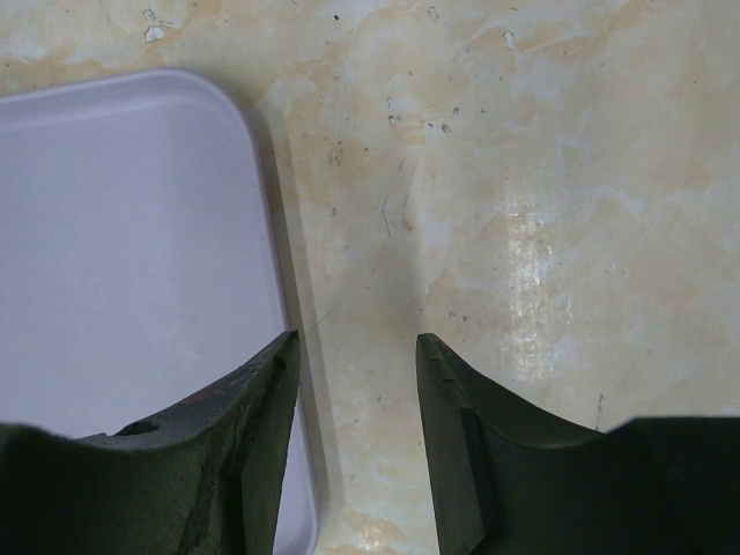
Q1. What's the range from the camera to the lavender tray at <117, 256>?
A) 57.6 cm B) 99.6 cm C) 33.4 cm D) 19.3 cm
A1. D

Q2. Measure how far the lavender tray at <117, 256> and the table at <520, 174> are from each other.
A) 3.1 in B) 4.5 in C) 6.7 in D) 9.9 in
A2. C

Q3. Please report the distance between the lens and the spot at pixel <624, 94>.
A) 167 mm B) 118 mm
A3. A

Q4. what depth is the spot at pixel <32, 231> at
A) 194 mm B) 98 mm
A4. A

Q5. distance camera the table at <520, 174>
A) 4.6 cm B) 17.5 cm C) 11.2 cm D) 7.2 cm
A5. B

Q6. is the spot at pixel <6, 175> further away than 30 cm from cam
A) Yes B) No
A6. B

